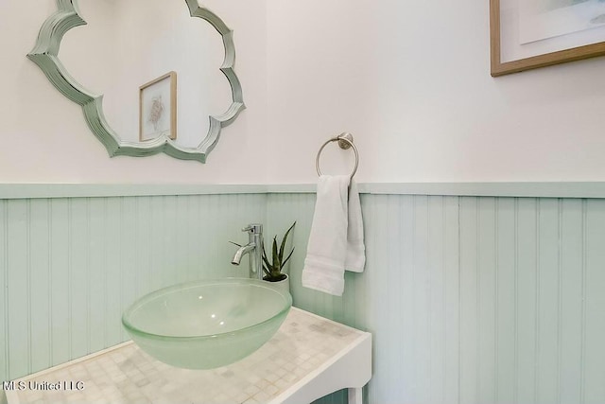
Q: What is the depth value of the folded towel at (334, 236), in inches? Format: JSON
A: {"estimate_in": 38.7}
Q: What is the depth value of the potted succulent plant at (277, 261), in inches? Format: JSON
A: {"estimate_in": 46.0}
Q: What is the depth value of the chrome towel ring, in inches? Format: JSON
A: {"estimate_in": 41.4}
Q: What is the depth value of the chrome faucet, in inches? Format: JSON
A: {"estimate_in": 41.9}
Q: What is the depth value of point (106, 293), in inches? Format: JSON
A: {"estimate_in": 34.9}
